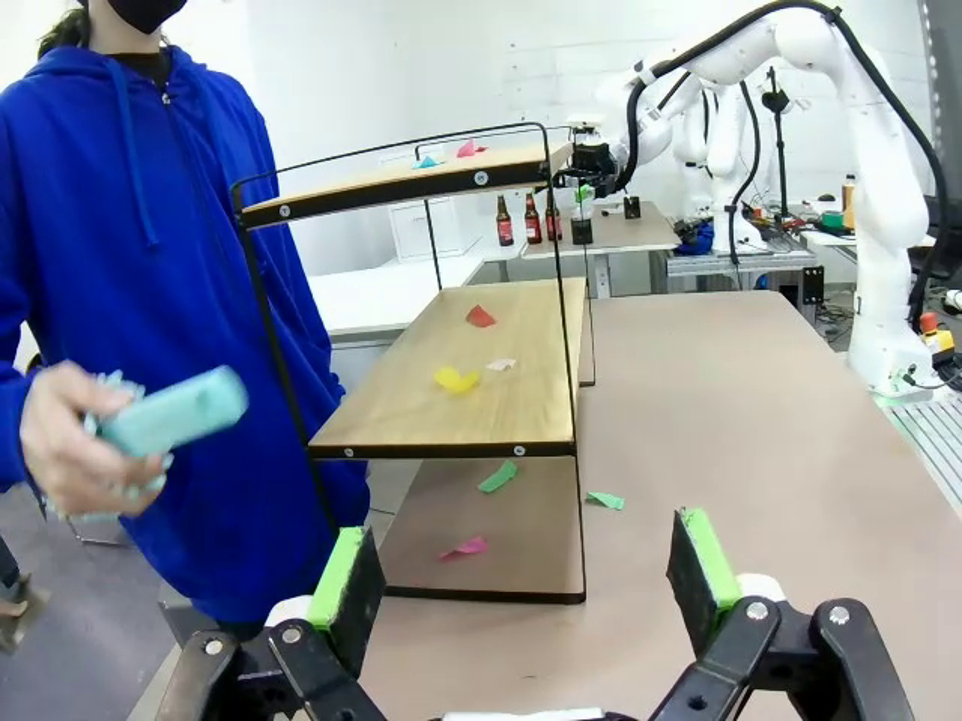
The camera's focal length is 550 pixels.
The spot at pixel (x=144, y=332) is 0.249 metres above the table.
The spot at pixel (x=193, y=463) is 0.097 metres above the table.
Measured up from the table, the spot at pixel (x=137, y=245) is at 0.331 metres.
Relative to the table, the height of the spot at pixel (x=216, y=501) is 0.042 metres.
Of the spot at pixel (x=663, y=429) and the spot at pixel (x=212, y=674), the spot at pixel (x=212, y=674) is higher.
